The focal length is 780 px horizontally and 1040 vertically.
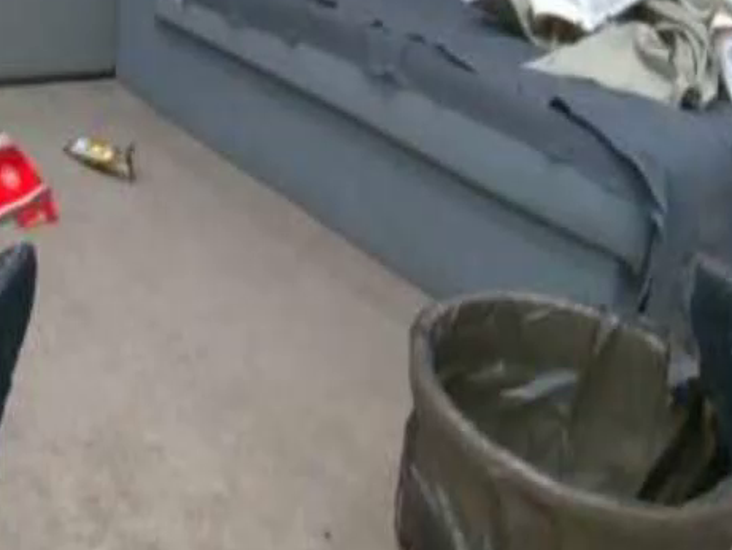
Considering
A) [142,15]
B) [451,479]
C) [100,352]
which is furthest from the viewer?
[142,15]

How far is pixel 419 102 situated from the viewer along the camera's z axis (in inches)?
48.63

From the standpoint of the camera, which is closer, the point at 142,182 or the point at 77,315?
the point at 77,315

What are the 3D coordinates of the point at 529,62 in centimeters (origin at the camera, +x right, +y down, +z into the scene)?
(25.6, -25.3, 129.4)

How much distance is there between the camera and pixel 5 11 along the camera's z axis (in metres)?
1.699

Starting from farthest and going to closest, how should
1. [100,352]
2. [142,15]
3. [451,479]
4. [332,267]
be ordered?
1. [142,15]
2. [332,267]
3. [100,352]
4. [451,479]

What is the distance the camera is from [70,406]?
873 millimetres

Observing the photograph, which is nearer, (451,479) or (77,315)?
(451,479)

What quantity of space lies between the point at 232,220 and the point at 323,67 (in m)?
0.256

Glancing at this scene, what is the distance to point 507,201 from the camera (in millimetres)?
1161

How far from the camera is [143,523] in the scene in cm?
75.2

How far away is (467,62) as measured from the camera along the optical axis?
1211 mm

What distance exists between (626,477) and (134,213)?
3.045 ft

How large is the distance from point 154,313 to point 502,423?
561 millimetres

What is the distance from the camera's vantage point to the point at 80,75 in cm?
187.6

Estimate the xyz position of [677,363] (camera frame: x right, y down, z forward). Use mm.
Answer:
(239, 52, 642)

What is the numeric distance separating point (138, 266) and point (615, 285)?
686 millimetres

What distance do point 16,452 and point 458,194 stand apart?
0.707 metres

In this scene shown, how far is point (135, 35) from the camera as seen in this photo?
5.948 ft

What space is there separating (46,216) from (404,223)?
594 millimetres

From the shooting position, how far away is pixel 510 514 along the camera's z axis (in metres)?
0.485

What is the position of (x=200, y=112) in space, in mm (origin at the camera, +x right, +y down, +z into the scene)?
(-360, -263, 1665)

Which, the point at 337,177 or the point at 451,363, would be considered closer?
the point at 451,363
